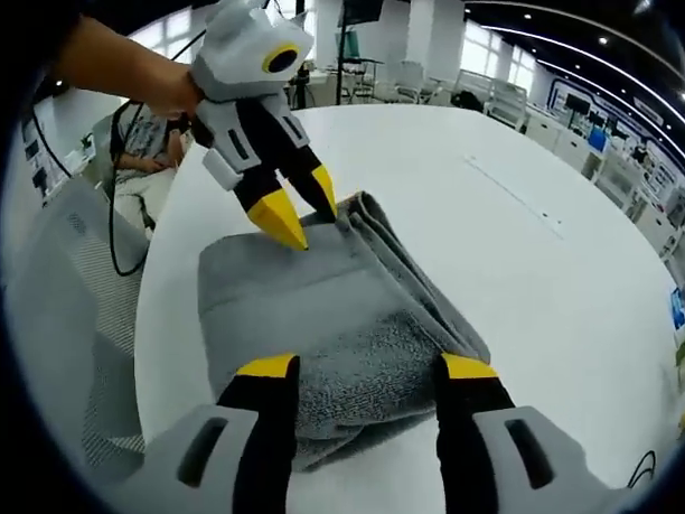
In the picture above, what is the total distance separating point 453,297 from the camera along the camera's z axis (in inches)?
7.91

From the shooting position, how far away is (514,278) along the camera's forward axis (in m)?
0.21

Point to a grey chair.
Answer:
[68, 282]

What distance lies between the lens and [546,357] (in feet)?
0.48

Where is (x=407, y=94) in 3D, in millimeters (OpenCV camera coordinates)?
(870, -2260, 2623)

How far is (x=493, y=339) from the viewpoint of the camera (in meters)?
0.17

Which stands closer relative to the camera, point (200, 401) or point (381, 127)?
point (200, 401)

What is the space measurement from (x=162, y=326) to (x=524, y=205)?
53.2 cm

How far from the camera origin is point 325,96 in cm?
182.4

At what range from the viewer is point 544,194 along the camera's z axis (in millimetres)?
344

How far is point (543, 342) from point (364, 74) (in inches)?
96.60

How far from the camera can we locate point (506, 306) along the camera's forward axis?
0.625 feet

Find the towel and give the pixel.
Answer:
(326, 316)

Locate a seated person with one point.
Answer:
(135, 148)

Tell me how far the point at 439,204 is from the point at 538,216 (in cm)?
19.5

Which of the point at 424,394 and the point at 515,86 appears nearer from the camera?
the point at 424,394

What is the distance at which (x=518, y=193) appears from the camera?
33.5cm

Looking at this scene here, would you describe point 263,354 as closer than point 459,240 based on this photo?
Yes

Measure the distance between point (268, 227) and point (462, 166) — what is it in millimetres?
395

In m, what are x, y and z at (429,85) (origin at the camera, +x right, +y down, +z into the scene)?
(1.264, -2.604, 2.704)
